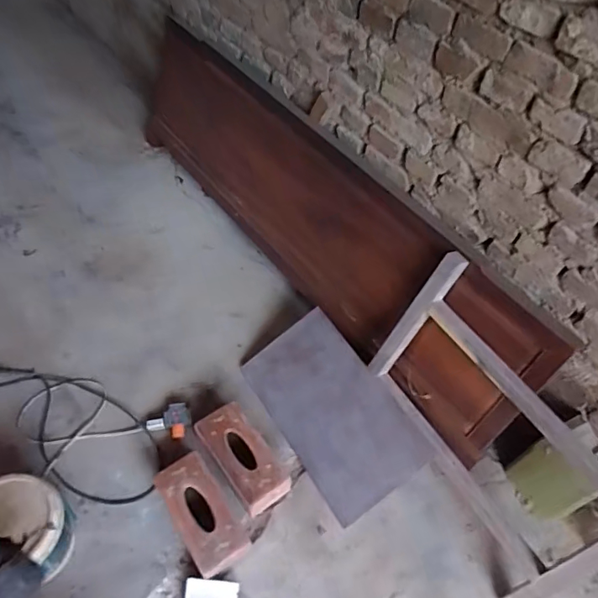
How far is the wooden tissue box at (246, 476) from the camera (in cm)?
131.4
